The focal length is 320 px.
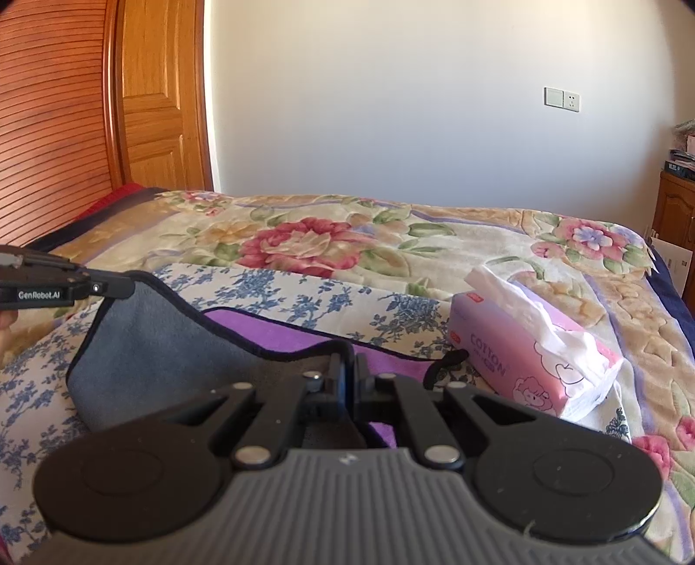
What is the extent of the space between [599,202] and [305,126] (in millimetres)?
1506

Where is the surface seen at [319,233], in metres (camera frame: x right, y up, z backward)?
(-0.063, 0.108, -0.665)

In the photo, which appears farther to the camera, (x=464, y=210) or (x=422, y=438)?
(x=464, y=210)

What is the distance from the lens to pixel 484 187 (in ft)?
4.379

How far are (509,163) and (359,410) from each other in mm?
1468

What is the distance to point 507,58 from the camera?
1012mm

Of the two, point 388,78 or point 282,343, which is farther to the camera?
point 388,78

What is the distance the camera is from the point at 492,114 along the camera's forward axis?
116.7cm

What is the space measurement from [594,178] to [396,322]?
138.9cm

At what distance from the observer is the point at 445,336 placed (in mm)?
327

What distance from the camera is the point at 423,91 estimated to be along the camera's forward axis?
1.235 metres

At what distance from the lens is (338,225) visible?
2.255 feet

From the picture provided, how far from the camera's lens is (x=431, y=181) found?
1420mm

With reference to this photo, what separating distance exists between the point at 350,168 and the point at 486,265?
1.199 meters

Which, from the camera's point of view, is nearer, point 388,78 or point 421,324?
point 421,324

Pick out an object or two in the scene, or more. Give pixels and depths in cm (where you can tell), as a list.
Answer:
- pink tissue pack [534,357]: 20.0 cm
- wooden headboard [48,131]

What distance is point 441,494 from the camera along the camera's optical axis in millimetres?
44

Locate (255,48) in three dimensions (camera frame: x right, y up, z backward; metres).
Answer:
(-0.522, 1.309, -1.370)
